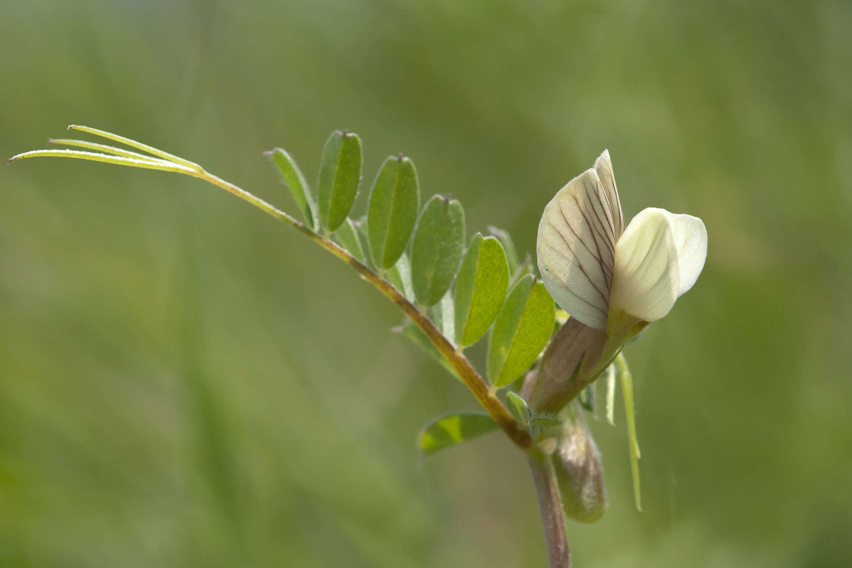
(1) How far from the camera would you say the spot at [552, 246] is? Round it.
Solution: About 10 centimeters
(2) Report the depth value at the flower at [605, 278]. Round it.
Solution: About 11 centimeters
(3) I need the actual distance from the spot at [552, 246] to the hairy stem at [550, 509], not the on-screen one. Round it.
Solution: About 3 centimeters
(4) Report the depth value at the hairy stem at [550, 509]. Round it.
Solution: About 11 centimeters
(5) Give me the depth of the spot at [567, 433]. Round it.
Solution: About 12 centimeters
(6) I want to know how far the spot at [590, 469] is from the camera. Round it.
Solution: About 12 centimeters
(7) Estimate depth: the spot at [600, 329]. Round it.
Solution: About 11 centimeters
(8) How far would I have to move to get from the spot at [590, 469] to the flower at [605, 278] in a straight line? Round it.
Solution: About 2 centimeters
